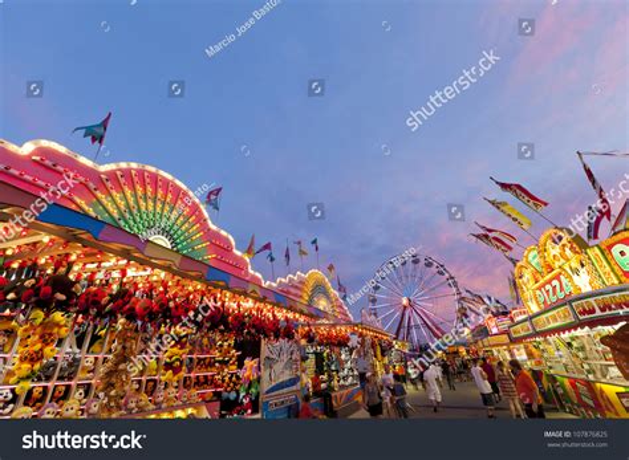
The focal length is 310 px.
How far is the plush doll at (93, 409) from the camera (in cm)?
564.1
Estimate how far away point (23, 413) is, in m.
4.754
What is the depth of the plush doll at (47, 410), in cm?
518.2
